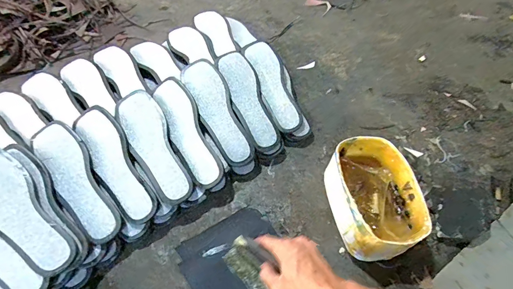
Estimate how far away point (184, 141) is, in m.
0.61
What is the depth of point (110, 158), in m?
0.57
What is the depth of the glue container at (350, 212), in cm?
57.7
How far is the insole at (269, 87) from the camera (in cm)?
71.5
